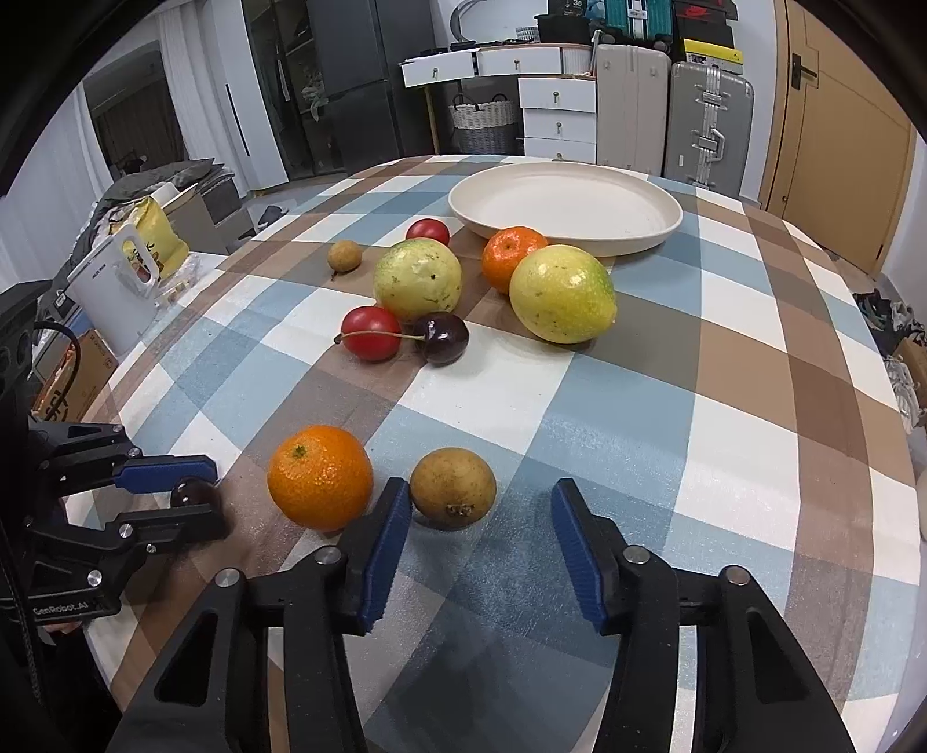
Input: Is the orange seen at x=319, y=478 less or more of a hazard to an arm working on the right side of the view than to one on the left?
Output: less
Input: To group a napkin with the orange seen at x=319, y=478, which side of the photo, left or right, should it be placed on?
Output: left
